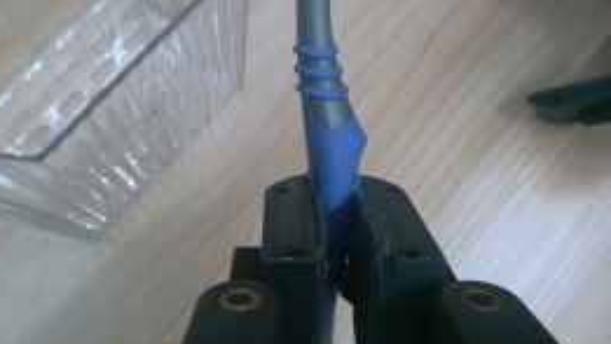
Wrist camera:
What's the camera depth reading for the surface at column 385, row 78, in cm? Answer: 22.9 cm
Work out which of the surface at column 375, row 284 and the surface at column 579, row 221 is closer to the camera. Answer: The surface at column 375, row 284
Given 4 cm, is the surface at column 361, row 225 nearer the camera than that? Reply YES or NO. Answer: NO
